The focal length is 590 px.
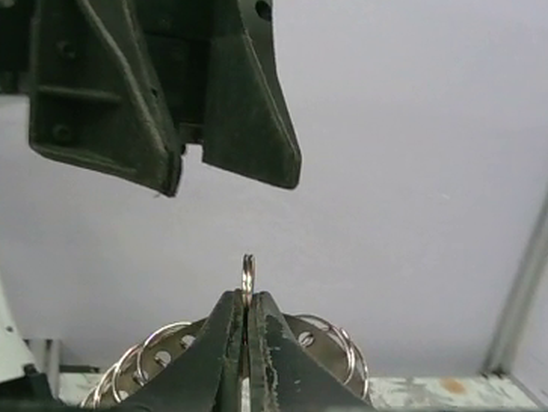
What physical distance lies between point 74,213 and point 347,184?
0.37 meters

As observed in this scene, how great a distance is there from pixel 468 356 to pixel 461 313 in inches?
3.74

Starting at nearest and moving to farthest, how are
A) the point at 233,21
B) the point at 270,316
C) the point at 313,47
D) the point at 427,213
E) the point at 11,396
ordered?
the point at 270,316
the point at 233,21
the point at 11,396
the point at 313,47
the point at 427,213

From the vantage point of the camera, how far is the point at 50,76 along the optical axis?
20.6 cm

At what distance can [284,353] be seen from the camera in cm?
10.0

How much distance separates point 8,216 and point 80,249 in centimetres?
9.9

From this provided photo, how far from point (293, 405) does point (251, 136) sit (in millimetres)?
139

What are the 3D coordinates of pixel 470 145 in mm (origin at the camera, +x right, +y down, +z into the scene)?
(286, -87, 877)

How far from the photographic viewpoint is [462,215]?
915mm

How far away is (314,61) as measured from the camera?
0.77 m

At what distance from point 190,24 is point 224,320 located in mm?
156

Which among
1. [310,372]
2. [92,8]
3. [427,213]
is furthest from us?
[427,213]

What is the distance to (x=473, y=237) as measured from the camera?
3.071 feet

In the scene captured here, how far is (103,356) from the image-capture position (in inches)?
32.46

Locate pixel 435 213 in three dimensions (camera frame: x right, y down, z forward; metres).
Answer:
(0.242, 0.012, 0.900)

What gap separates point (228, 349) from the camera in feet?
0.34

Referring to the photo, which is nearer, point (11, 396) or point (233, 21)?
point (233, 21)

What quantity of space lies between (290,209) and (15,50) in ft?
1.78

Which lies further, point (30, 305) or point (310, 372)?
point (30, 305)

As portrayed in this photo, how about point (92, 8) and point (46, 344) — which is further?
point (46, 344)

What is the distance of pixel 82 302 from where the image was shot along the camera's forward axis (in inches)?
31.06

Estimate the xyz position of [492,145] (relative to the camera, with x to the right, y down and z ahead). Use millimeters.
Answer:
(323, -88, 888)

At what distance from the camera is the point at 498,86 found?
85.7cm
